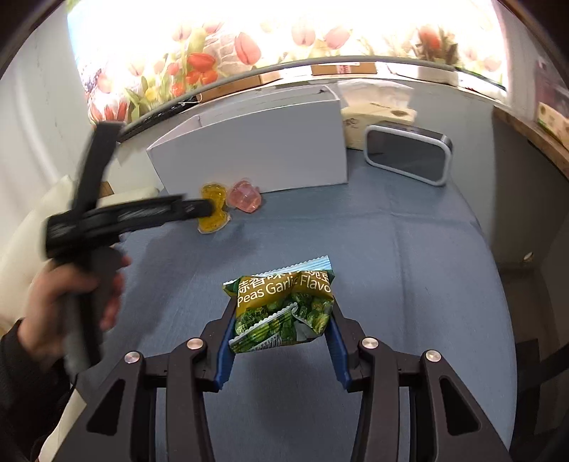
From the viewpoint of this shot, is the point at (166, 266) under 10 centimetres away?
No

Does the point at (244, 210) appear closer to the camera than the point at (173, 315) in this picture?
No

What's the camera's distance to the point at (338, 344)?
8.0 centimetres

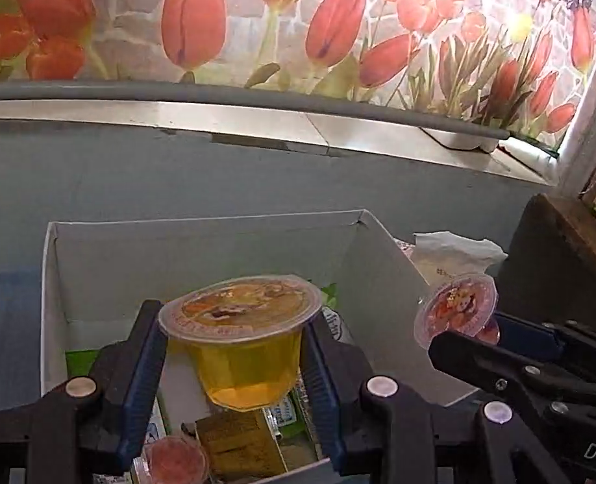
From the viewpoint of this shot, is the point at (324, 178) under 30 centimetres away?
No

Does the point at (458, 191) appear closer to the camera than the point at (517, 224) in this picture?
Yes

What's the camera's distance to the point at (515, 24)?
44.4 centimetres

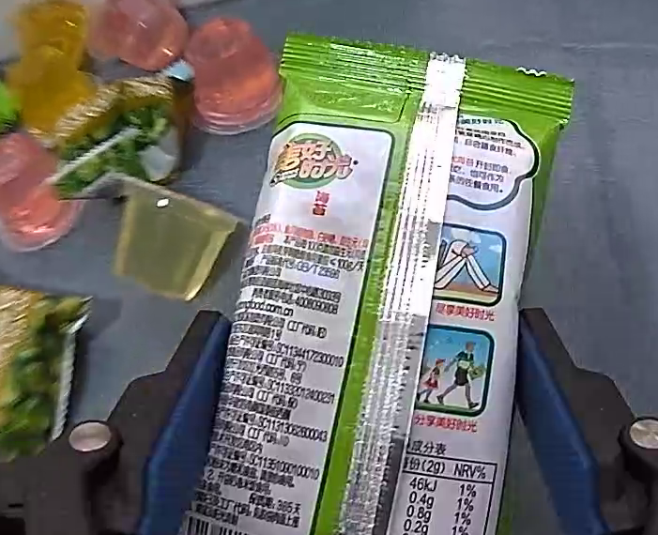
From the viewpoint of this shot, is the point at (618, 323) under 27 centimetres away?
Yes

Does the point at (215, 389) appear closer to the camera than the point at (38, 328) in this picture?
Yes

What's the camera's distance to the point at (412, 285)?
11.0 centimetres

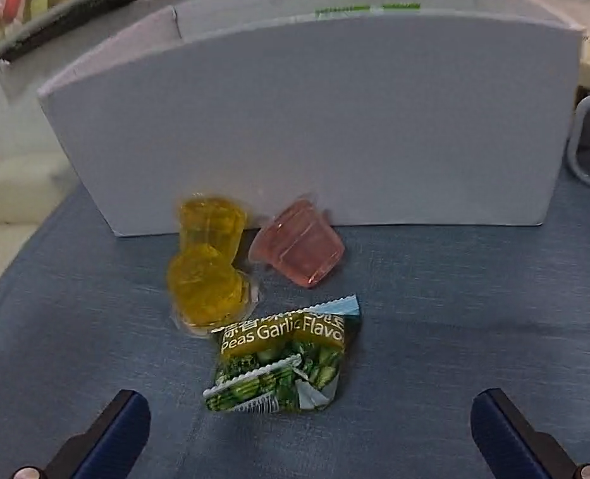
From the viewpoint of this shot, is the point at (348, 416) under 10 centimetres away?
No

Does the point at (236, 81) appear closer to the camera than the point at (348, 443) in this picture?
No

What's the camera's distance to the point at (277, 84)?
16.6 centimetres

